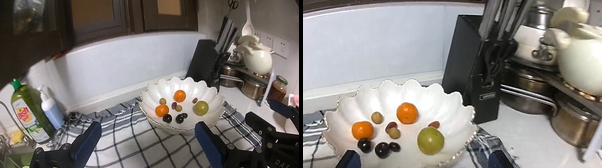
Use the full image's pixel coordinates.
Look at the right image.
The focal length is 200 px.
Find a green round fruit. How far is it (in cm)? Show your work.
Location: (430, 140)
Endpoints: (420, 131), (439, 150)
Size in pixels = √((439 - 420)² + (150 - 131)²) = 27 px
Actual size ≈ 4.8 cm
Depth = focal length · actual size / size in pixels = 200 · 4.8 / 27 = 35.6 cm
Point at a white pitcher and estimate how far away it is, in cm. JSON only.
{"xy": [588, 65], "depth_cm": 27.1}
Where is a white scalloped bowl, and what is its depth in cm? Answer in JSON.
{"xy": [428, 97], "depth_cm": 46.4}
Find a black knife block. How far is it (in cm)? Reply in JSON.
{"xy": [472, 68], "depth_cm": 38.1}
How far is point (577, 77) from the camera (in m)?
0.301
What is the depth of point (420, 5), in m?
0.474
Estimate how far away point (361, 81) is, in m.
0.507
